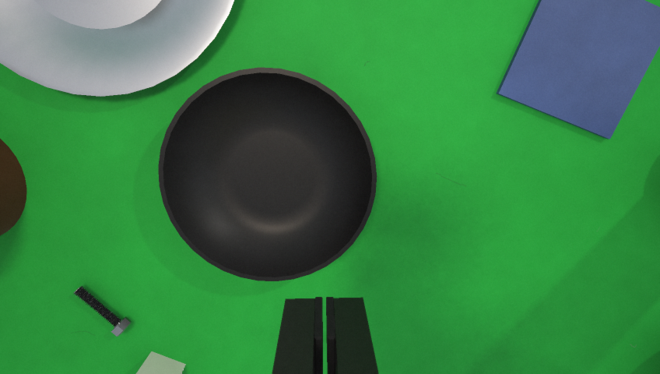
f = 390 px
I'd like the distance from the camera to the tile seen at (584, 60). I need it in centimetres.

25.7

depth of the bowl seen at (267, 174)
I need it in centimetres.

27.1

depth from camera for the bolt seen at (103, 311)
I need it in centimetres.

28.7

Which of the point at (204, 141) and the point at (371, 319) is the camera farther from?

point at (371, 319)

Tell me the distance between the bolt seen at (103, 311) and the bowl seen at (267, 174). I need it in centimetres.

15.9

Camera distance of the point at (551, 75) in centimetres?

25.9

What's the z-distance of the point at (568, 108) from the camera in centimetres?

26.4

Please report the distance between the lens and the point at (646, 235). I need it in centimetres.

28.9

